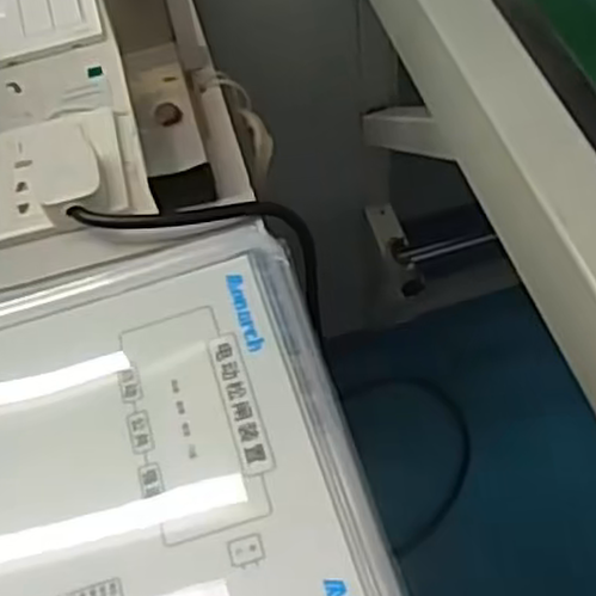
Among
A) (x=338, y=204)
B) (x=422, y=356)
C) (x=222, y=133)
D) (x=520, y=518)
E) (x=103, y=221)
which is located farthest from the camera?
(x=422, y=356)

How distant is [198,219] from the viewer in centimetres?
49.9

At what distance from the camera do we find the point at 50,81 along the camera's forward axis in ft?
1.873

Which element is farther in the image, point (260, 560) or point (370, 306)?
point (370, 306)

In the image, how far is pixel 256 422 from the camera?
1.162 feet

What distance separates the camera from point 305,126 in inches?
37.37

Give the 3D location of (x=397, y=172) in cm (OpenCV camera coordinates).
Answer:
(10.9, -13.8, 96.1)

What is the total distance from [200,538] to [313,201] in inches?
26.58

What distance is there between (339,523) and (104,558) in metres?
0.088

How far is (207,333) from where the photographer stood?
1.233ft

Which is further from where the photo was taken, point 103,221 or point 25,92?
point 25,92

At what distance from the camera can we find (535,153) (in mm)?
462

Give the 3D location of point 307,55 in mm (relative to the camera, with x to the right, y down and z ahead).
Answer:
(11, -256, 910)

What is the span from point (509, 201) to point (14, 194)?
28.7cm

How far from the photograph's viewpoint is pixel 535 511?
3.591ft

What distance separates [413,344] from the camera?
4.056ft

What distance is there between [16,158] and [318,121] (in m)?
0.479

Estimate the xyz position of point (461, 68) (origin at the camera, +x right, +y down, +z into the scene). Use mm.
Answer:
(94, -132, 499)

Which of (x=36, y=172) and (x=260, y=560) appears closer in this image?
(x=260, y=560)

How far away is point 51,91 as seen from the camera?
0.566m

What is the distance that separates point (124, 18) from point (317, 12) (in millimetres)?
416

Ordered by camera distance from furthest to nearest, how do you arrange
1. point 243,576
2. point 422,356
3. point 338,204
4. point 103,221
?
point 422,356
point 338,204
point 103,221
point 243,576

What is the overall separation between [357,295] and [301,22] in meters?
0.318
